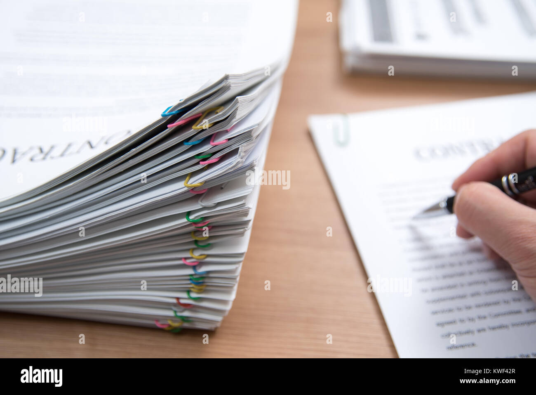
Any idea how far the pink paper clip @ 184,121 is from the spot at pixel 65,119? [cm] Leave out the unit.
9.2
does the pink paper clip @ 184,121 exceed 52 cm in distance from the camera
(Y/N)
N
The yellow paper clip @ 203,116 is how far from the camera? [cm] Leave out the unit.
22.2
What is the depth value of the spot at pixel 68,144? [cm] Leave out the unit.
25.9
